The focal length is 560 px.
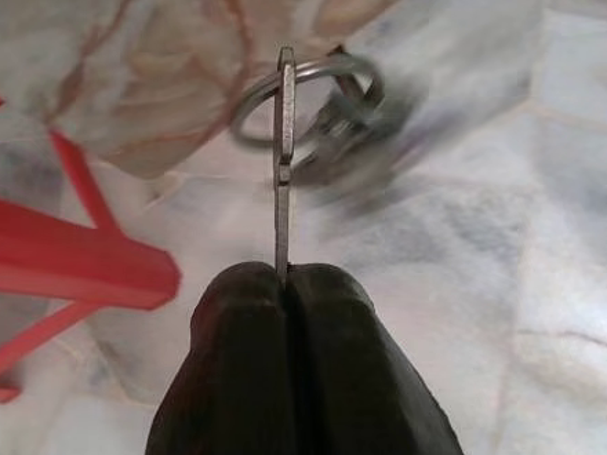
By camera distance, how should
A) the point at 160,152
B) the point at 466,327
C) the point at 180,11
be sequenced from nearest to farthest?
the point at 180,11 → the point at 160,152 → the point at 466,327

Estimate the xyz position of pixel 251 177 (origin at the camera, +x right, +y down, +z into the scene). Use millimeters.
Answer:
(-67, -65, 714)

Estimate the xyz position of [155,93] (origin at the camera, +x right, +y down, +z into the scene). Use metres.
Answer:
(-0.108, -0.098, 0.401)

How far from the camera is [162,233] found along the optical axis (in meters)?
0.731

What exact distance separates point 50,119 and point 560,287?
0.528 metres

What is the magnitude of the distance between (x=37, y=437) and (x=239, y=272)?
0.766m

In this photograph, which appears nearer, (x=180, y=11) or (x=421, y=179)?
(x=180, y=11)

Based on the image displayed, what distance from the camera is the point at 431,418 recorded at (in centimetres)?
6.5

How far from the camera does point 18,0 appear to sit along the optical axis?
0.283 m

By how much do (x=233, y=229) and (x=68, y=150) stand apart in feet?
0.737

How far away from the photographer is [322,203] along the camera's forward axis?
0.689 m

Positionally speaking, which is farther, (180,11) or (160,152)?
(160,152)

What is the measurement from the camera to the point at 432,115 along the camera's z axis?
67.9cm

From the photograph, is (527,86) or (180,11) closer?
(180,11)

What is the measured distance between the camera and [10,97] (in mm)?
330

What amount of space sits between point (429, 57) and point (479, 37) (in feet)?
0.193

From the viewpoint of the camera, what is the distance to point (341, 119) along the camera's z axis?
68.8cm

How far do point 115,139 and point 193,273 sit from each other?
1.044 ft

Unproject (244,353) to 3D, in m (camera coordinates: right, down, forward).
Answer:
(-0.007, 0.015, 0.065)

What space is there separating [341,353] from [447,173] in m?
0.624

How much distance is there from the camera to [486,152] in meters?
0.659

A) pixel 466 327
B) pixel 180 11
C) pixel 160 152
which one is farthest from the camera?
pixel 466 327

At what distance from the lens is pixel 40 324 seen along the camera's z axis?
0.603m
